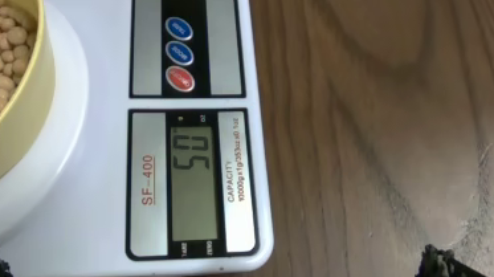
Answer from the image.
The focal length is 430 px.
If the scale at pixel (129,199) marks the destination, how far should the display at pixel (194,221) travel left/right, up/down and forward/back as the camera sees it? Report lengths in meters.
Left 0.028 m, up 0.009 m and forward 0.001 m.
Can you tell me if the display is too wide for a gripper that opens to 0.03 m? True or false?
False.
